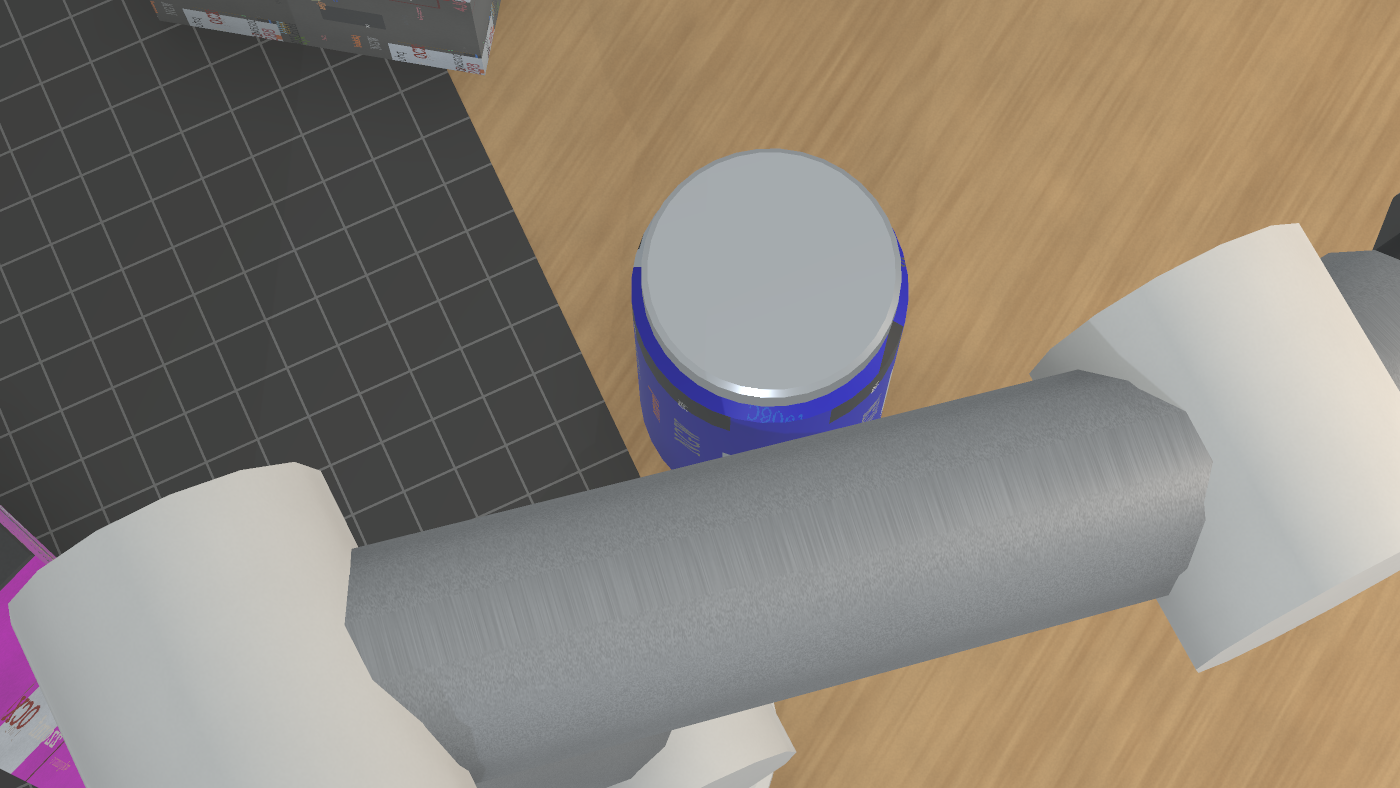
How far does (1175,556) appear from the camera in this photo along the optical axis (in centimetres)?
64.8

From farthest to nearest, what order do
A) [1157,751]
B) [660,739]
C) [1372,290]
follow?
[1157,751] → [660,739] → [1372,290]

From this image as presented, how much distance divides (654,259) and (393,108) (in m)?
0.212

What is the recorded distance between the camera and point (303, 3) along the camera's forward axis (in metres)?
1.007

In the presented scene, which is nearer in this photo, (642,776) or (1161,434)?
(1161,434)

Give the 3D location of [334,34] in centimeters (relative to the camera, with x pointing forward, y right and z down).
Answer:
(103.1, -13.5, -13.3)

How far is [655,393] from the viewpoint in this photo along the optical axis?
91.9 centimetres

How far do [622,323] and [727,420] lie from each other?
0.150 metres

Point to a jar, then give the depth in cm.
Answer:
(764, 306), 86.4 cm

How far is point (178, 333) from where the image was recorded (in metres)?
1.021

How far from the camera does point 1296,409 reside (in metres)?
0.642

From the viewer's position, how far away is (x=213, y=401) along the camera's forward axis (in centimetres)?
101.4

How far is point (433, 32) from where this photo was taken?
3.318 feet

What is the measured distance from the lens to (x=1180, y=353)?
648mm

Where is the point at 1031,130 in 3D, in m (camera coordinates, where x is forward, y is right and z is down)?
(1.041, 0.124, -0.098)

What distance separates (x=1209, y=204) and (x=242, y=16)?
365 mm

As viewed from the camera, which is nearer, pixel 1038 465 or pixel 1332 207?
pixel 1038 465

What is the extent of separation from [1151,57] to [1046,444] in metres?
0.441
